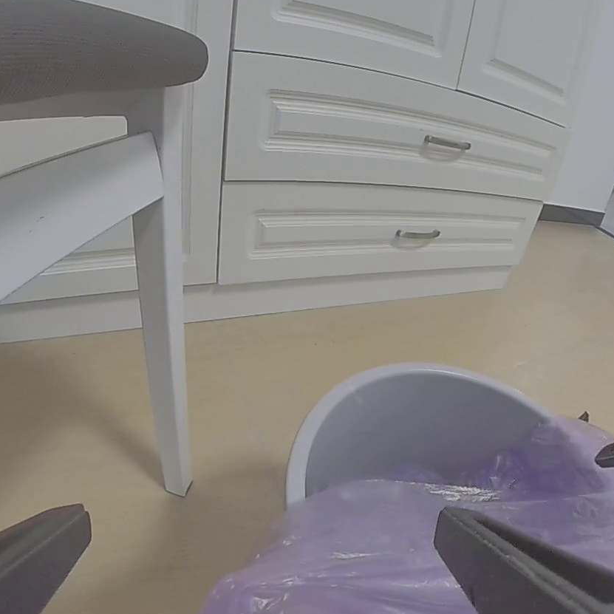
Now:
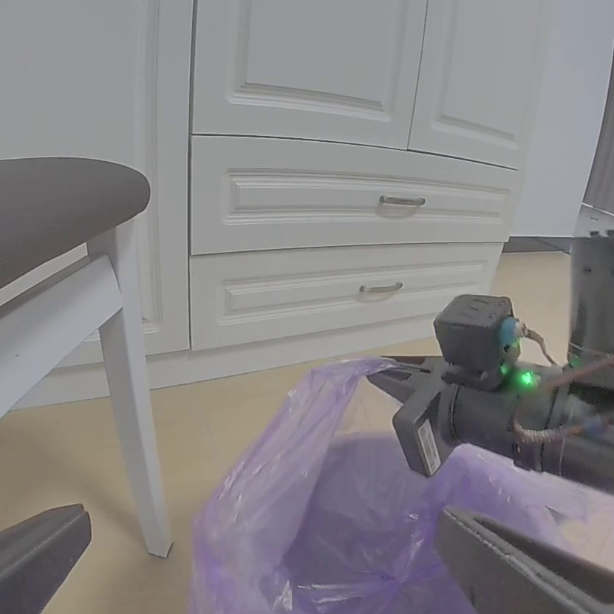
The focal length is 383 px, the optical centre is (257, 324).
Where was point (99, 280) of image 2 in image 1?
[139, 158]
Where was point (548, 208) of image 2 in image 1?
[583, 182]
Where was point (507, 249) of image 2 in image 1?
[543, 215]
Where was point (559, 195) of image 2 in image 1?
[596, 167]
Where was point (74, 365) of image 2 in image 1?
[98, 293]
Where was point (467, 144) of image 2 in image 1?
[516, 92]
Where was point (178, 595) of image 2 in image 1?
[195, 537]
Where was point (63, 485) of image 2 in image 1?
[80, 420]
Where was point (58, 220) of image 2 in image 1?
[112, 43]
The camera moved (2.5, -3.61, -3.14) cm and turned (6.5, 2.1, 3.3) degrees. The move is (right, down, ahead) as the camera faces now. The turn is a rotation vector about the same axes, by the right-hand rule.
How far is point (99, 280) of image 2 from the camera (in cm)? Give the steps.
In image 1: (139, 158)
Lens distortion: too large to triangulate
Depth ≈ 23.1 cm
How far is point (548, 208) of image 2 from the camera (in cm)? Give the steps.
In image 1: (583, 182)
Lens distortion: too large to triangulate
Depth ≈ 170.7 cm
